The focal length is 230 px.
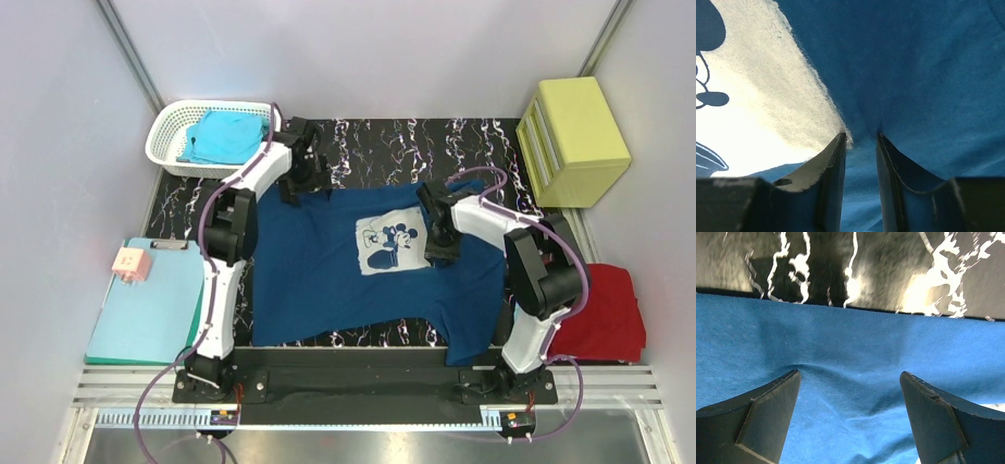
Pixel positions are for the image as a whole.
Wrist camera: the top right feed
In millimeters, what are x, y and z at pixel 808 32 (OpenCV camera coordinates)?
(-19, -38, 105)

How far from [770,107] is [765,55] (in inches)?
1.26

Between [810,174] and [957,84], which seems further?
[957,84]

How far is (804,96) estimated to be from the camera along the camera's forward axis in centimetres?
13.0

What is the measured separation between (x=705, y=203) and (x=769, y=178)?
15.0 centimetres

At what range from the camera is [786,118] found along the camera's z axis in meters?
0.141

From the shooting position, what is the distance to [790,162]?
0.544 feet

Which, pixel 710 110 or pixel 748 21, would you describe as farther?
pixel 710 110

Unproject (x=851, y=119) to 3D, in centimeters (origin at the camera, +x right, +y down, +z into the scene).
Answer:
(0.1, 0.2, 13.7)

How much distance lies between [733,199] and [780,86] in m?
0.099

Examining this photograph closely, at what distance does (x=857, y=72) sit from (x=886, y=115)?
3.3 centimetres

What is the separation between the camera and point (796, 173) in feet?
0.286

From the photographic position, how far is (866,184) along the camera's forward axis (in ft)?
0.576

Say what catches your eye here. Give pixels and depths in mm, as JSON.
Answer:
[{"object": "navy t-shirt", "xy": [937, 71], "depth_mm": 121}]

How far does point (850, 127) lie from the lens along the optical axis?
14.0 cm

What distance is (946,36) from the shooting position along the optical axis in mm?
110

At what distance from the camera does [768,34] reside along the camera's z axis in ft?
0.355

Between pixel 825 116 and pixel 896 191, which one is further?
pixel 825 116
